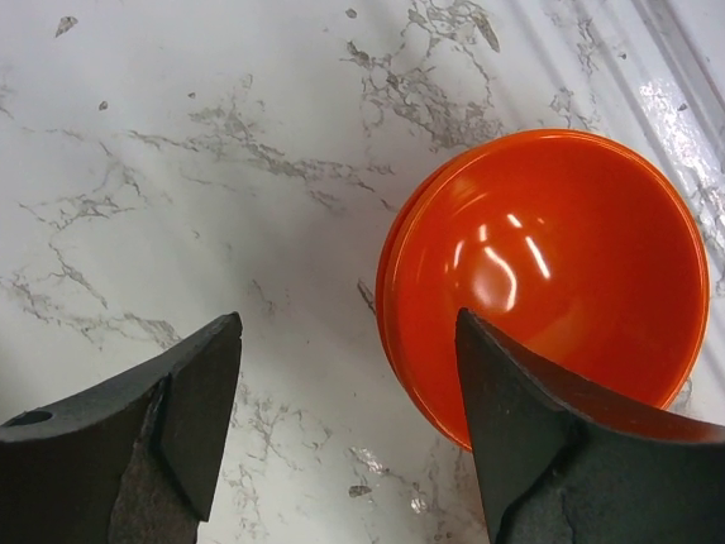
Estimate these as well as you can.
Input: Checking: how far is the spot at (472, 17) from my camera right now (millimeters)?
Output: 220mm
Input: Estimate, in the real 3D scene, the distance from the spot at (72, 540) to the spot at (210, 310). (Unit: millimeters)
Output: 165mm
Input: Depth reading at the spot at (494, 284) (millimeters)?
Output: 196mm
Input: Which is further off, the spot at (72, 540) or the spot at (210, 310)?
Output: the spot at (210, 310)
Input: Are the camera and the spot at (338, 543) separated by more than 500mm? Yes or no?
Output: no
